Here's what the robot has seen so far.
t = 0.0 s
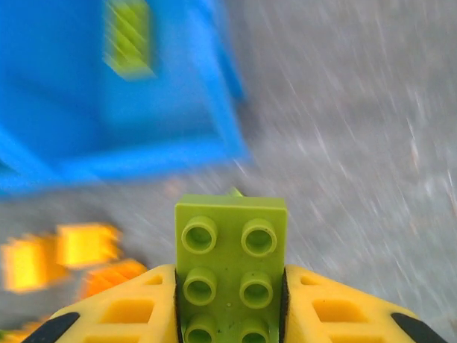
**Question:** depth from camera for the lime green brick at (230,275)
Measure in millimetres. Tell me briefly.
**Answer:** I'd estimate 83 mm.

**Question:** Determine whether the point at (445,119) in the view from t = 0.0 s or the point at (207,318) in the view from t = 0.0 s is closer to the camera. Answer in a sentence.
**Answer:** That would be the point at (207,318) in the view from t = 0.0 s.

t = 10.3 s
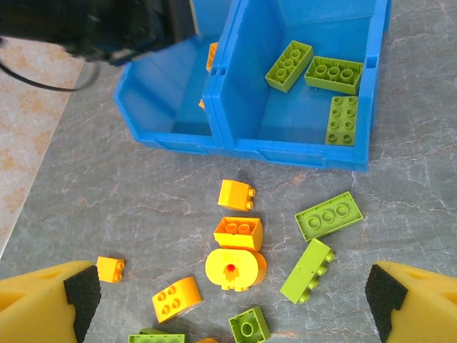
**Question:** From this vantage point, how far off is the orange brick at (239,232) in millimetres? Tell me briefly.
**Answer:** It's 321 mm away.

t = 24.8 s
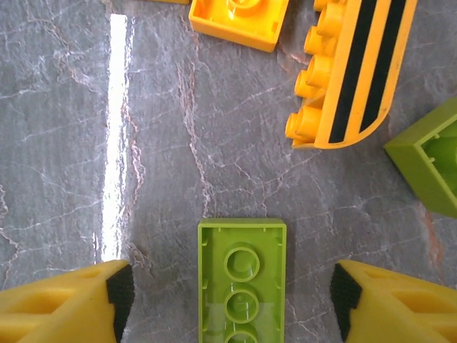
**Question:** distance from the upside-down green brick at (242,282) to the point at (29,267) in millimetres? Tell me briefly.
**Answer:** Just about 88 mm.

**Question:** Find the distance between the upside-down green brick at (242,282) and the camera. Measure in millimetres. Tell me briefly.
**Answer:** Maybe 107 mm.

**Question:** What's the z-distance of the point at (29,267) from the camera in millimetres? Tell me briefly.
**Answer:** Somewhere near 114 mm.

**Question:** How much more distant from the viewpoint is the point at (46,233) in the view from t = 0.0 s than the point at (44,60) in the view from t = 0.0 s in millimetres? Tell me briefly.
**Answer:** Roughly 63 mm farther from the camera.

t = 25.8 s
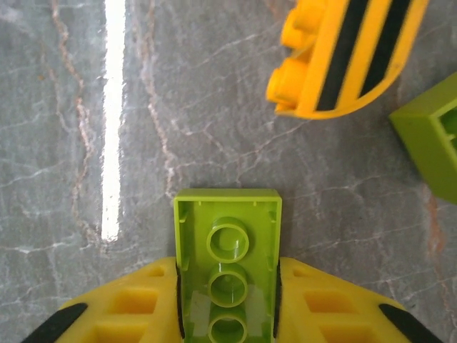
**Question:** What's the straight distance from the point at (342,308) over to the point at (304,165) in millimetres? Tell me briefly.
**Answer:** That's roughly 43 mm.

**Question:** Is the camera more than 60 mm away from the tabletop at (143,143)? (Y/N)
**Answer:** Y.

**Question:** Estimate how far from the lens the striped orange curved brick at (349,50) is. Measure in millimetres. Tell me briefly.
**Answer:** The depth is 57 mm.

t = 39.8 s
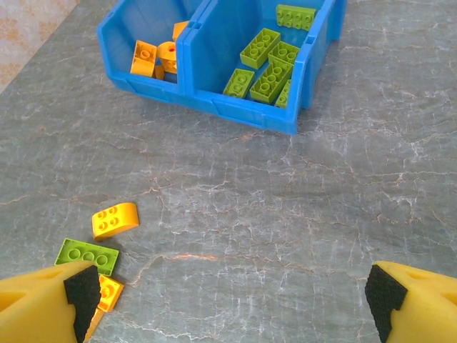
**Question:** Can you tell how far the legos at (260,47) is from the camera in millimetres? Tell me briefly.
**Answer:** Depth: 424 mm.

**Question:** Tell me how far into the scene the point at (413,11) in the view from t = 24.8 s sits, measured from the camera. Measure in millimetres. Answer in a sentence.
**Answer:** The point at (413,11) in the view from t = 24.8 s sits about 78 mm away.

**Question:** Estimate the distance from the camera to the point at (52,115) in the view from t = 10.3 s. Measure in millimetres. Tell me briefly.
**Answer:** 669 mm.

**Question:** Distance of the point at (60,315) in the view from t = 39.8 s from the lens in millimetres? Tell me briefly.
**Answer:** I'd say 74 mm.

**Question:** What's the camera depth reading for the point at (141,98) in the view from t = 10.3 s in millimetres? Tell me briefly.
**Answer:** That's 389 mm.

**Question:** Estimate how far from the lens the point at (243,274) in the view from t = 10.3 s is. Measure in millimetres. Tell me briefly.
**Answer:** It's roughly 295 mm from the lens.

